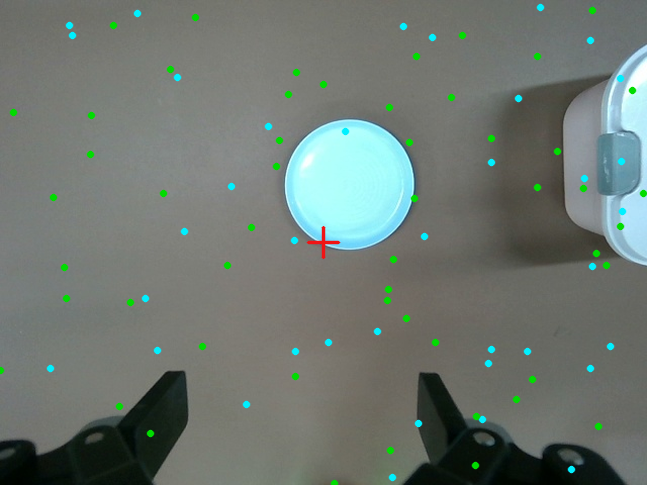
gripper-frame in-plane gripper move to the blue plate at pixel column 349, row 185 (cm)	right 4.3, up 11.6
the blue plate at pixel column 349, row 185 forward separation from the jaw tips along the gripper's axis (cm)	42.3
